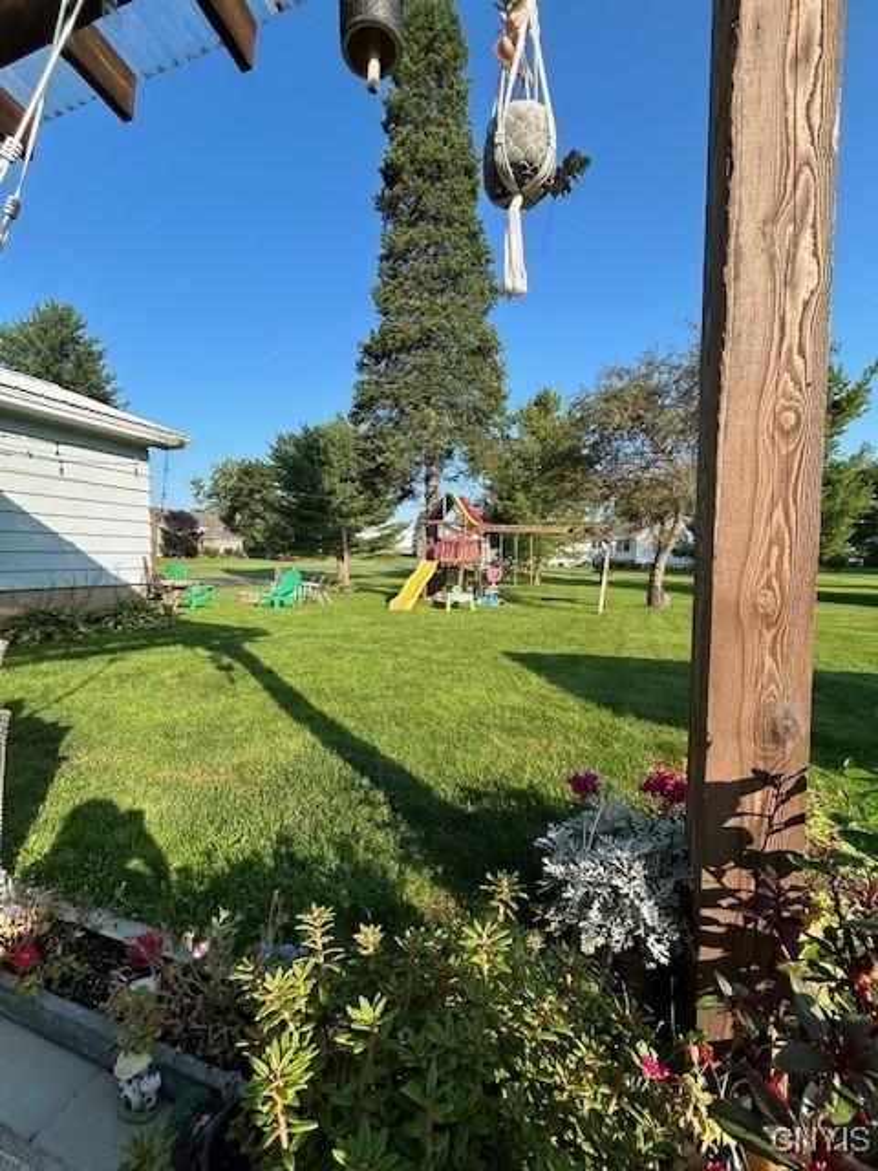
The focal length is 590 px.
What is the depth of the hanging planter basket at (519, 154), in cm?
163.4
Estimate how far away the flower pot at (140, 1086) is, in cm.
125.1
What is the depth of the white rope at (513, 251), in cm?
162.1
